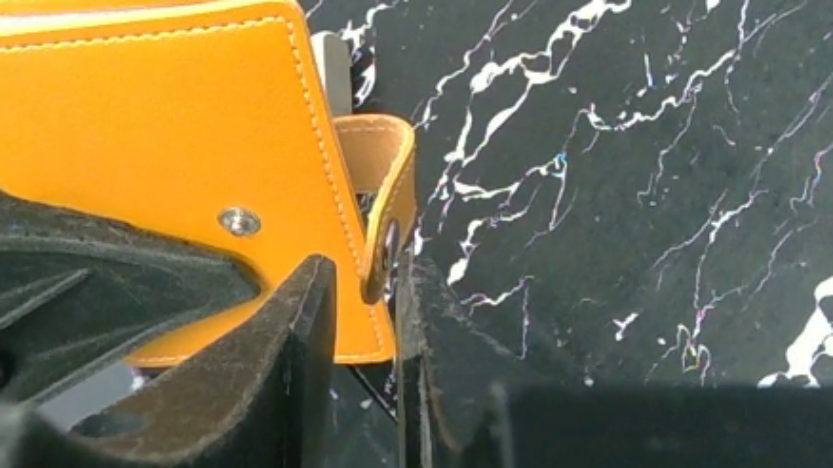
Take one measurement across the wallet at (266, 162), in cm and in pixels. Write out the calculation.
True size ≈ 8.7 cm
Endpoints: (1, 190), (413, 148)
Size in pixels = √((413 − 1)² + (190 − 148)²) = 414 px
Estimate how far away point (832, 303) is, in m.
0.35
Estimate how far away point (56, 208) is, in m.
0.17
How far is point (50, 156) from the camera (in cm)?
16.5
